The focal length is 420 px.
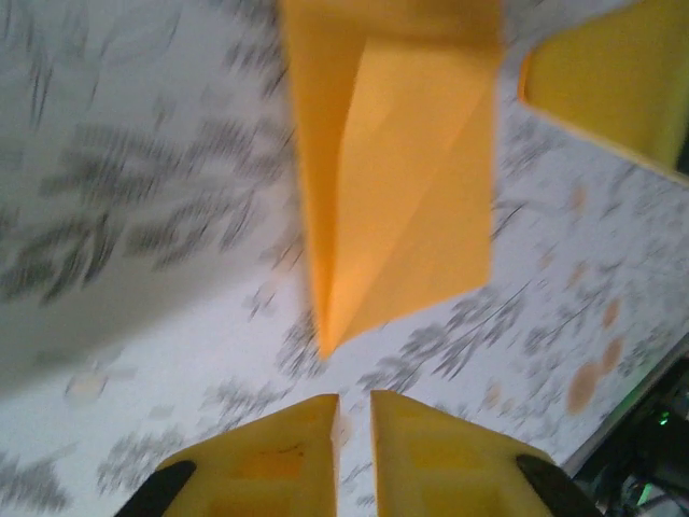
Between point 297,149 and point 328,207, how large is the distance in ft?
0.070

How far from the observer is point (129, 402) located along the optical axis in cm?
11.3

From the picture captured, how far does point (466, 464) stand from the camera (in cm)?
7.1

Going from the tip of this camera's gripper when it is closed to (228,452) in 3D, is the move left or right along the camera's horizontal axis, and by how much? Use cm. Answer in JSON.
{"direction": "left", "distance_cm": 2.1}

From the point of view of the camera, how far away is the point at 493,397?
221 millimetres

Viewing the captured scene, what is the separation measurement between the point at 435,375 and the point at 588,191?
13.9 cm

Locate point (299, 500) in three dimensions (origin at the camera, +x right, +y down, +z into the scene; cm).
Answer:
(-0.6, 3.1, 5.4)

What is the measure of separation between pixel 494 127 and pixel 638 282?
21.1 cm

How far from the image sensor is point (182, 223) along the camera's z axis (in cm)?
11.2

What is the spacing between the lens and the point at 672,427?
1.123 ft

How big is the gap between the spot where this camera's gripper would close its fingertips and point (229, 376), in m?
0.052

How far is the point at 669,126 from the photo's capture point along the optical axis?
0.081 m

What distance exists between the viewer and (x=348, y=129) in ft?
0.444

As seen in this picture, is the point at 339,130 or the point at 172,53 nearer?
the point at 172,53

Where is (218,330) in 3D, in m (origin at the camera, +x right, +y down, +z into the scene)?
(-0.039, 0.021, 0.124)

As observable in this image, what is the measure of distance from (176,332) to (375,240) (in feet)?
0.239

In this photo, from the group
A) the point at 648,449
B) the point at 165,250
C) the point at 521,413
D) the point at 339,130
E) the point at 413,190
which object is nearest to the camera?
the point at 165,250

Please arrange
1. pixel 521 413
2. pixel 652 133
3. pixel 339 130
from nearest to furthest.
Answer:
pixel 652 133
pixel 339 130
pixel 521 413

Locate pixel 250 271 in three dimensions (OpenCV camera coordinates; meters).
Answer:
(-0.029, 0.004, 0.126)

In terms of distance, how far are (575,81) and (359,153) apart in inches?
2.60

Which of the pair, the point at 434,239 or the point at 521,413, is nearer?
the point at 434,239

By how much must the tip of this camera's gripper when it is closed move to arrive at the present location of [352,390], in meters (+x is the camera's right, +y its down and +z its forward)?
(0.000, 0.016, 0.067)

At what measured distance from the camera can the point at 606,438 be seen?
331mm

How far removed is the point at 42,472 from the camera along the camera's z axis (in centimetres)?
10.5

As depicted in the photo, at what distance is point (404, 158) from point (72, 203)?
10.3 centimetres

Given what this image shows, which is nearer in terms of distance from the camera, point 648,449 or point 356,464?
point 356,464

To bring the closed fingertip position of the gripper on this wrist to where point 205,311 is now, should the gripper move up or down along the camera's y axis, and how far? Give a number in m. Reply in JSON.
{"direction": "up", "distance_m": 0.019}
